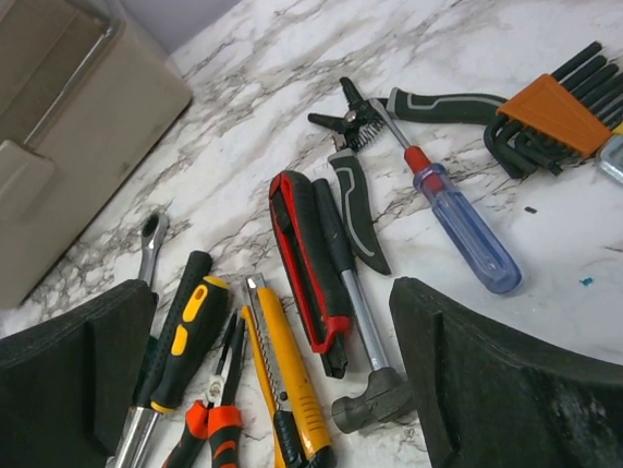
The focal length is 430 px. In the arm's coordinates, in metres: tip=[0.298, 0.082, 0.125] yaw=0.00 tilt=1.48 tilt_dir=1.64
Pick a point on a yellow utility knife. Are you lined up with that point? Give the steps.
Yellow utility knife: pixel (305, 459)
Spot straight below the gripper: (409, 364)
Error right in the picture ~ -0.058 m
Error up in the picture ~ -0.042 m
Picture right, in the arm's axes = (cos(yaw), sin(yaw)) = (cos(0.00), sin(0.00)) = (1.000, 0.000)
Picture up, in the arm's axes = (-sin(yaw), cos(yaw)) = (0.000, 1.000)
Move = error right * picture right + error up * picture up = -0.058 * (1.000, 0.000) + (-0.042) * (0.000, 1.000) = (-0.058, -0.042) m
New position = tip + move = (0.298, 0.082) + (-0.058, -0.042) = (0.240, 0.040) m
Length of the move = sqrt((-0.058)**2 + (-0.042)**2) = 0.072 m
Lined up (within 0.02 m)? 0.072 >= 0.02, so no
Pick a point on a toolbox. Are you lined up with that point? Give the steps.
Toolbox: pixel (59, 94)
Spot straight below the gripper: (409, 364)
Error right in the picture ~ -0.272 m
Error up in the picture ~ 0.296 m
Picture right, in the arm's axes = (cos(yaw), sin(yaw)) = (cos(0.00), sin(0.00)) = (1.000, 0.000)
Picture up, in the arm's axes = (-sin(yaw), cos(yaw)) = (0.000, 1.000)
Move = error right * picture right + error up * picture up = -0.272 * (1.000, 0.000) + 0.296 * (0.000, 1.000) = (-0.272, 0.296) m
New position = tip + move = (0.298, 0.082) + (-0.272, 0.296) = (0.026, 0.378) m
Length of the move = sqrt((-0.272)**2 + 0.296**2) = 0.402 m
Lined up (within 0.02 m)? 0.402 >= 0.02, so no
